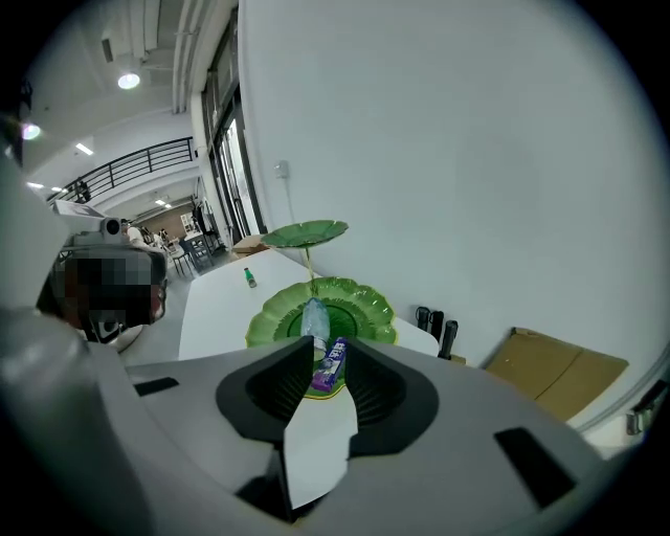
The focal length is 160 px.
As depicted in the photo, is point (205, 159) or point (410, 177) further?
point (205, 159)

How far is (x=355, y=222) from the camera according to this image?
612 millimetres

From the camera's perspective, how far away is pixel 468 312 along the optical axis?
0.41m

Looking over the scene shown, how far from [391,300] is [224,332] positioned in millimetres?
641

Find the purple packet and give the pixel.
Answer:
(327,364)

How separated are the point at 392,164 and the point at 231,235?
4.69 meters

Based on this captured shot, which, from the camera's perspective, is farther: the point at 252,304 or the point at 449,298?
the point at 252,304

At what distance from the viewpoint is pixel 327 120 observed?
48.5 centimetres

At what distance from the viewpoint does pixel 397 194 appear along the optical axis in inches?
17.69

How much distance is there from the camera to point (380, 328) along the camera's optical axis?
0.661 feet

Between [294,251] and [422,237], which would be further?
[294,251]

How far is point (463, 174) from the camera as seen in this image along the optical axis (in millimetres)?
298

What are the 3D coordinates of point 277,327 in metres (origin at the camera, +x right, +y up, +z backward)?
(-0.081, -0.100, -0.224)

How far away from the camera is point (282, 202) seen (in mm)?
929

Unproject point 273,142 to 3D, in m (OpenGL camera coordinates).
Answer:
(-0.329, 0.682, -0.753)

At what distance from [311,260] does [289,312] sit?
704 mm

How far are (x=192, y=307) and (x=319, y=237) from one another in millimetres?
715

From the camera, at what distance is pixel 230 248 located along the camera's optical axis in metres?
4.10
